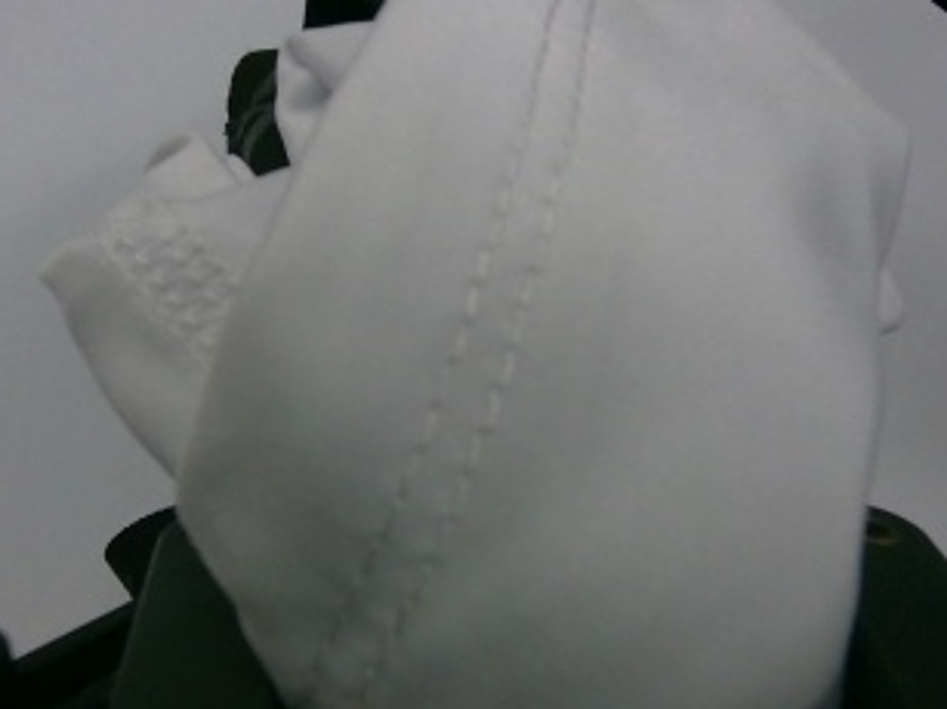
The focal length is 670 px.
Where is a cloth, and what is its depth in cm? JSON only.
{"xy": [562, 371], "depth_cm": 5.9}
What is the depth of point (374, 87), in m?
0.064
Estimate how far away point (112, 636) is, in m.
0.078
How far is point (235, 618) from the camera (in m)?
0.070
